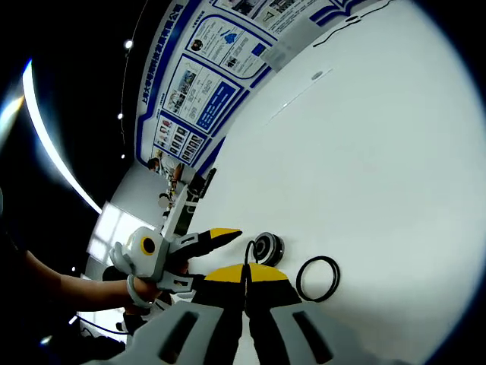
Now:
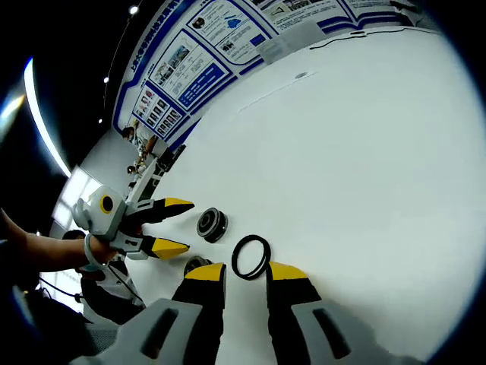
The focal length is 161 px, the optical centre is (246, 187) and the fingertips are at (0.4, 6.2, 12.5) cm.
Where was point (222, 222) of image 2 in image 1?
[279, 246]
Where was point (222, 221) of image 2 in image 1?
[278, 245]
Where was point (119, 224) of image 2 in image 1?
[164, 264]
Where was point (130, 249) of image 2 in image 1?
[181, 290]
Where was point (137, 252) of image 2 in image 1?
[189, 292]
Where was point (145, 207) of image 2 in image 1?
[189, 241]
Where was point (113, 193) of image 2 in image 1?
[153, 234]
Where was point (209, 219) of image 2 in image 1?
[264, 245]
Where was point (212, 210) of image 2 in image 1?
[265, 235]
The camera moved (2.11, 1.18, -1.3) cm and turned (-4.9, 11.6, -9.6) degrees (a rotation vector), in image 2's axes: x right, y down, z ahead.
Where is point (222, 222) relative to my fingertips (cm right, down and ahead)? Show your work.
Same point in image 1: (279, 246)
Lens distortion: too large to triangulate
Depth ~ 19.3 cm
Right of the camera = (x - centre x) * depth / focal length = (222 - 246) * 19.3 / 161 = -2.9 cm
Down from the camera = (y - centre y) * depth / focal length = (222 - 187) * 19.3 / 161 = 4.2 cm
Offset = (right, down, depth) - fingertips = (-2.9, 4.2, 19.3) - (0.4, 6.2, 12.5) = (-3.3, -2.0, 6.8) cm
Between the fingers? no
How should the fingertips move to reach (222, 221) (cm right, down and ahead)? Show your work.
Same point in image 1: (278, 245)
Lens distortion: too large to triangulate
Depth ~ 19.2 cm
Right of the camera = (x - centre x) * depth / focal length = (222 - 246) * 19.2 / 161 = -2.9 cm
Down from the camera = (y - centre y) * depth / focal length = (221 - 187) * 19.2 / 161 = 4.1 cm
Offset = (right, down, depth) - fingertips = (-2.9, 4.1, 19.2) - (0.4, 6.2, 12.5) = (-3.3, -2.1, 6.7) cm
Between the fingers? no
